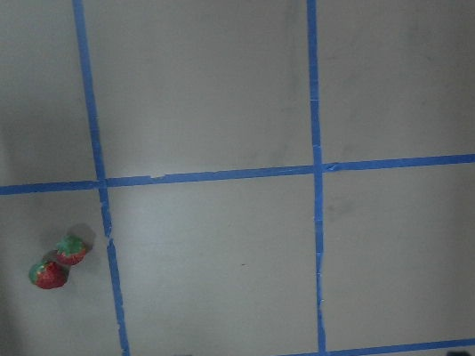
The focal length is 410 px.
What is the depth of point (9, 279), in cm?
48.1
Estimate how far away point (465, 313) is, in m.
0.53
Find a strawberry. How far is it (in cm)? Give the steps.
Pixel: (48, 275)
Edge pixels: (48, 261), (48, 288)
Size in pixels = 288 - 261 = 27 px
Actual size ≈ 3.1 cm
Depth = focal length × actual size / size in pixels = 410 × 3.1 / 27 = 47.1 cm
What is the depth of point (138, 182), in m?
0.47
